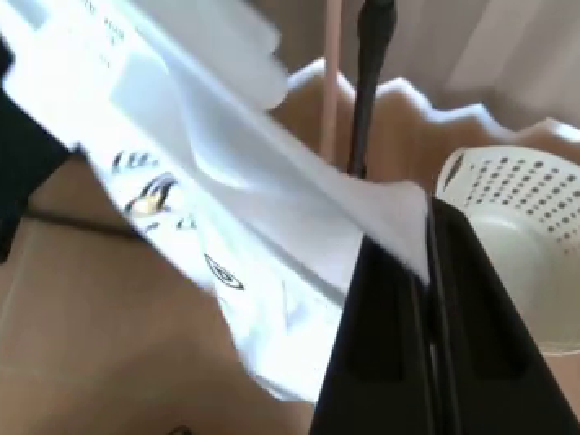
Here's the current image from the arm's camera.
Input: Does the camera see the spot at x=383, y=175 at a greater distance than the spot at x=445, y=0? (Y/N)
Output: Y
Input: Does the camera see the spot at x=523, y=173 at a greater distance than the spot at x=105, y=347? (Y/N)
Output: N
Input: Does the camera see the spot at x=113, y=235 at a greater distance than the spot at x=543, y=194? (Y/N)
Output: Y
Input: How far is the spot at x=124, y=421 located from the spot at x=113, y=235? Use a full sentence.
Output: The distance from the spot at x=124, y=421 to the spot at x=113, y=235 is 16.6 in.
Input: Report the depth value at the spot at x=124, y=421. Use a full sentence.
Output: The spot at x=124, y=421 sits 46.8 in from the camera.
